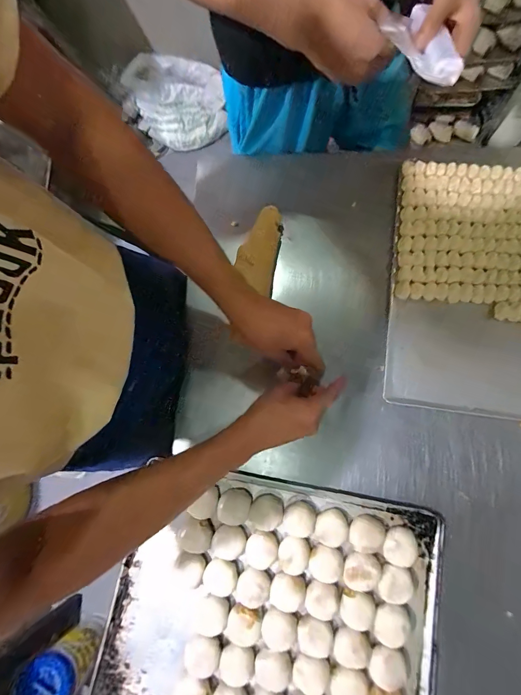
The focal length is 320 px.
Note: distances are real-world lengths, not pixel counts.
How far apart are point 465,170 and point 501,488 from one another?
568 mm

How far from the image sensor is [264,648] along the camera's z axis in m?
0.465

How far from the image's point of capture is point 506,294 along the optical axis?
533 mm

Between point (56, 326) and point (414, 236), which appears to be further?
point (414, 236)

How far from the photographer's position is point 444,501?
0.483 metres

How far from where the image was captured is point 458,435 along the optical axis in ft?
1.652

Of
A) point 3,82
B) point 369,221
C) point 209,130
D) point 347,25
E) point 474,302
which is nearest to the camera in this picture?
point 3,82

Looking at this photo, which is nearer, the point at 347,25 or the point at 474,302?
the point at 347,25

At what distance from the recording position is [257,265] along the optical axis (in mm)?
574

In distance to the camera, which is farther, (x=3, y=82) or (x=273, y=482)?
(x=273, y=482)

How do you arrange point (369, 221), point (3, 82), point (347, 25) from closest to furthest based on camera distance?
point (3, 82) → point (347, 25) → point (369, 221)

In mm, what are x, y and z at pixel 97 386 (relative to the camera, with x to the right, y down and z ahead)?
(-170, 41, 356)

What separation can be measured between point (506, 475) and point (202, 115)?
2.036 meters

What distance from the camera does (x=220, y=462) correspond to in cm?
41.0

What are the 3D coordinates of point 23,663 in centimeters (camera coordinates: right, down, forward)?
(-76.9, 103.6, 112.4)

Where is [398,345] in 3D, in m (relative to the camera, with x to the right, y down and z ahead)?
(0.246, -0.004, 0.552)

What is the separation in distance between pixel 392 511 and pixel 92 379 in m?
0.459

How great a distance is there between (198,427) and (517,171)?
0.756 metres

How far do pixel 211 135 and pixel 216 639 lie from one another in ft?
6.718

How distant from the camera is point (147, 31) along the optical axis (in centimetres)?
151.7

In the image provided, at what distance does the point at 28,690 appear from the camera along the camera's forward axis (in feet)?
3.554

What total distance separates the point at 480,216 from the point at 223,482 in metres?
0.659

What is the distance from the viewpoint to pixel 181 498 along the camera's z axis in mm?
393
